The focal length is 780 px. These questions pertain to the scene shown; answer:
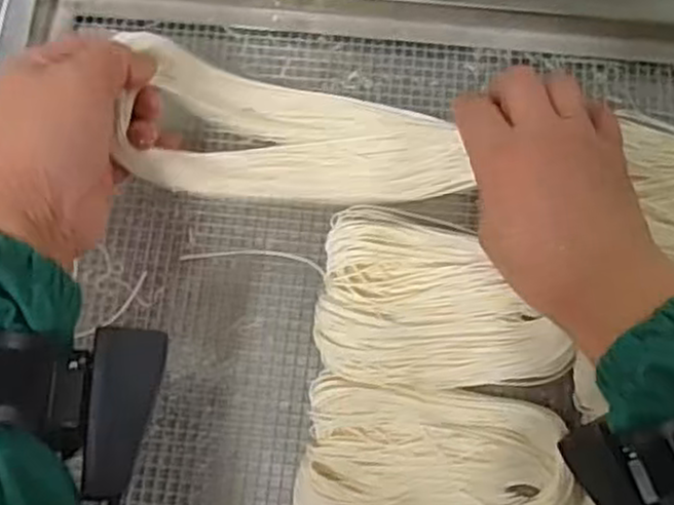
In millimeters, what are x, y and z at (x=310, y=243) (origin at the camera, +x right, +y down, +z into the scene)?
(-15, -5, 450)

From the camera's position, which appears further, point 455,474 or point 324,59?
point 324,59

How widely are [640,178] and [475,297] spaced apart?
115mm

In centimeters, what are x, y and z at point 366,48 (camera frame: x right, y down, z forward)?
(1.8, -12.6, 47.9)

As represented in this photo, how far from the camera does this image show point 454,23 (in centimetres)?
46.3

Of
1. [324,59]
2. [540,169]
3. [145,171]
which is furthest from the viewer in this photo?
[324,59]

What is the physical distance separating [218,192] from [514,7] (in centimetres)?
20.7

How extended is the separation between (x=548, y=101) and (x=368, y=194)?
0.360 feet

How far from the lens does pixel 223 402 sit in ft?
1.412

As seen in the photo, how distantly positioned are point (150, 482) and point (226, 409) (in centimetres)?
5.4

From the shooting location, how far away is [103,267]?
17.55 inches

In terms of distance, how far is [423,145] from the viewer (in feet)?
1.452

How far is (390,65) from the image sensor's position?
1.562 feet

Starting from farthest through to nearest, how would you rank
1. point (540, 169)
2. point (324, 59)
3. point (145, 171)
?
point (324, 59)
point (145, 171)
point (540, 169)

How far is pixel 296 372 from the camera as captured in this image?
433 millimetres

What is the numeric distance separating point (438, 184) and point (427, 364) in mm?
100

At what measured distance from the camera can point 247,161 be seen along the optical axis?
0.438 m

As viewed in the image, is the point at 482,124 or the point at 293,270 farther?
the point at 293,270

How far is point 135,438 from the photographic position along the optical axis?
350mm

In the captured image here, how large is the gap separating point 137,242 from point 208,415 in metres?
0.106

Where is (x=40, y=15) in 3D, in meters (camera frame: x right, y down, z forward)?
(-0.182, -0.145, 0.480)

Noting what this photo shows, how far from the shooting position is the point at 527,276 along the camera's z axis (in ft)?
1.219
